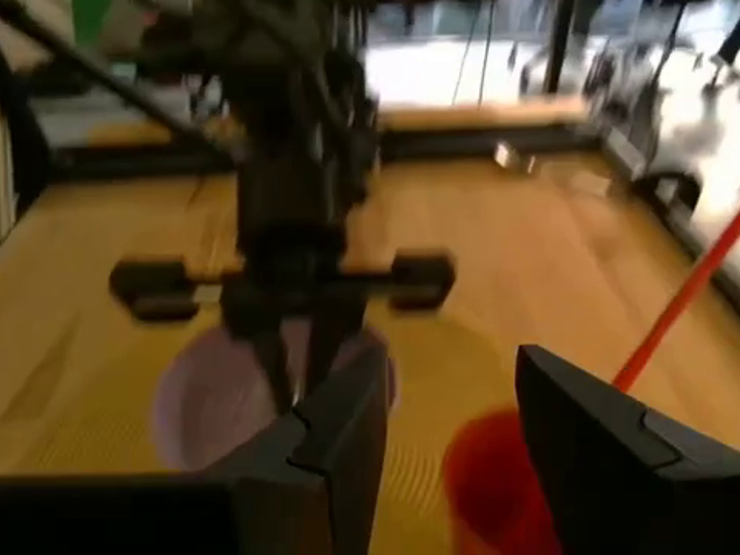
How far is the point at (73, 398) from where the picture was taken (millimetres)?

400

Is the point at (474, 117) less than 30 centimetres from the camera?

no

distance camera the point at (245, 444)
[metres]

0.07

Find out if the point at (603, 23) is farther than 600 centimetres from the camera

no

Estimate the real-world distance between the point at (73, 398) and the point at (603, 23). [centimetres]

329

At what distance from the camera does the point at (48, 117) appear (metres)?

0.62

